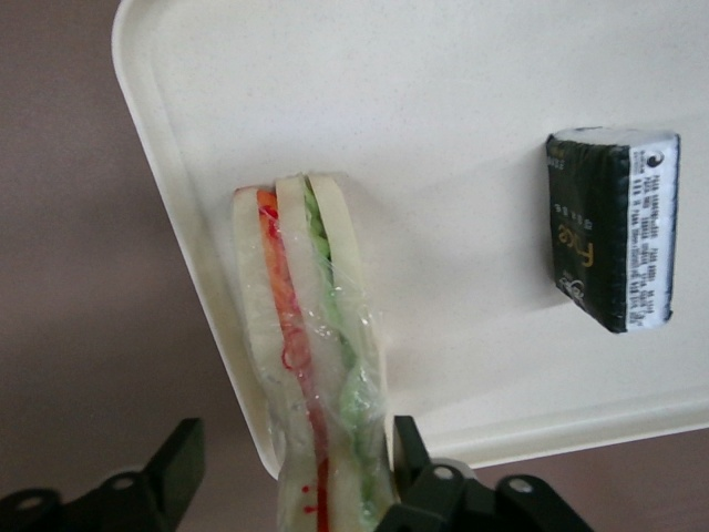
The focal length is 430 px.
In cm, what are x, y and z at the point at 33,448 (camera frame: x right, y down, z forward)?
(-19.1, 10.5, 25.3)

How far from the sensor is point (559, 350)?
23.4 centimetres

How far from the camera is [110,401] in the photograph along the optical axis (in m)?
0.243

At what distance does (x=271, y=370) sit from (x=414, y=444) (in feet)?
0.184

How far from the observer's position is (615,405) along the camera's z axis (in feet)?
0.810

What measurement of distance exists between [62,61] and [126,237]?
7.9 cm

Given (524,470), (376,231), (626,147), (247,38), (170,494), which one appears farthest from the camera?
(524,470)

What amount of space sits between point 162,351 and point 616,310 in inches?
8.65

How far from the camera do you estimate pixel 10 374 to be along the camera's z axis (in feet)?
0.771

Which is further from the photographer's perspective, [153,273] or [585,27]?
[153,273]

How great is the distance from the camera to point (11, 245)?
0.688 ft

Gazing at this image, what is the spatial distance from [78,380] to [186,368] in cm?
6.2

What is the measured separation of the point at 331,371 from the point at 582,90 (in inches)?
6.38

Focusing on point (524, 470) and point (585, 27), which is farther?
point (524, 470)

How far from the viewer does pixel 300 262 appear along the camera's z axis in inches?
6.36

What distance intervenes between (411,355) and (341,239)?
94 millimetres

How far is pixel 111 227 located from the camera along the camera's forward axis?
20.7 centimetres

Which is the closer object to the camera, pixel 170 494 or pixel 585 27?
pixel 170 494

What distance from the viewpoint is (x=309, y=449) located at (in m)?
0.148

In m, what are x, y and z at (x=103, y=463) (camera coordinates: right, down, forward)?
(-0.154, 0.116, 0.258)

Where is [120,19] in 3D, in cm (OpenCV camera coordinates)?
(-9.3, -9.8, 16.7)

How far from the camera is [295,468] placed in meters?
0.146

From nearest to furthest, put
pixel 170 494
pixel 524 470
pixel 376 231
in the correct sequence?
pixel 170 494 < pixel 376 231 < pixel 524 470
